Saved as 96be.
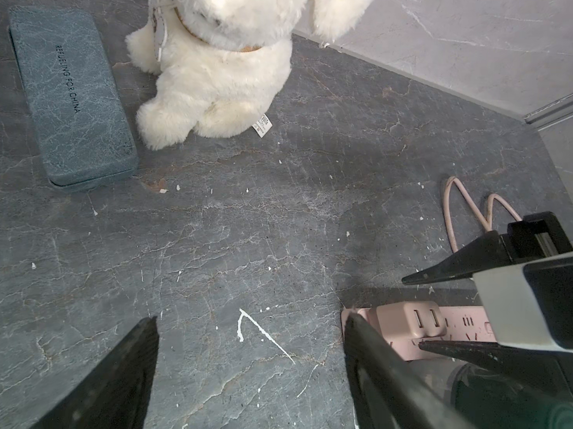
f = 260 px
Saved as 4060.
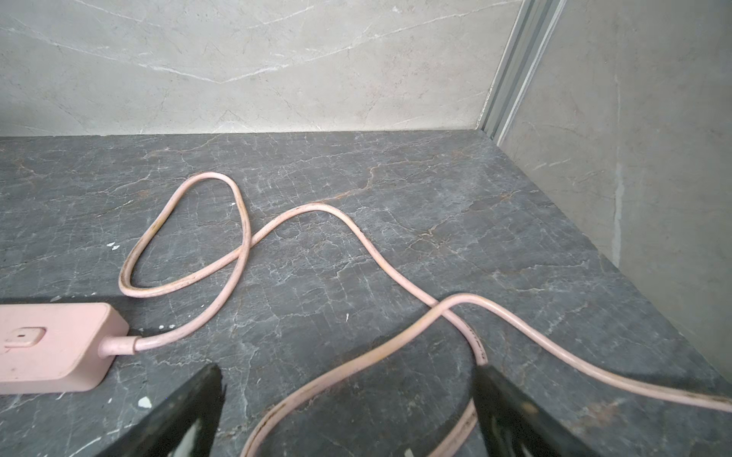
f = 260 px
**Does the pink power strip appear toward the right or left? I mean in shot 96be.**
right

